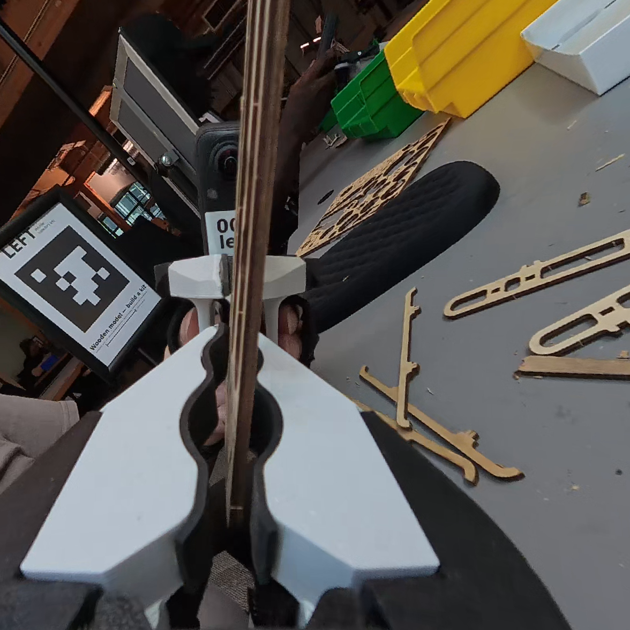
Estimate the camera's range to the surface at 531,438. 17.3 centimetres
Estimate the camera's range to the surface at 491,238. 30.4 centimetres
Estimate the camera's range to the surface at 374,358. 28.4 centimetres
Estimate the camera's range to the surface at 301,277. 19.4 centimetres
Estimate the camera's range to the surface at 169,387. 9.6 centimetres
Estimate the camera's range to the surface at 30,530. 5.8 centimetres
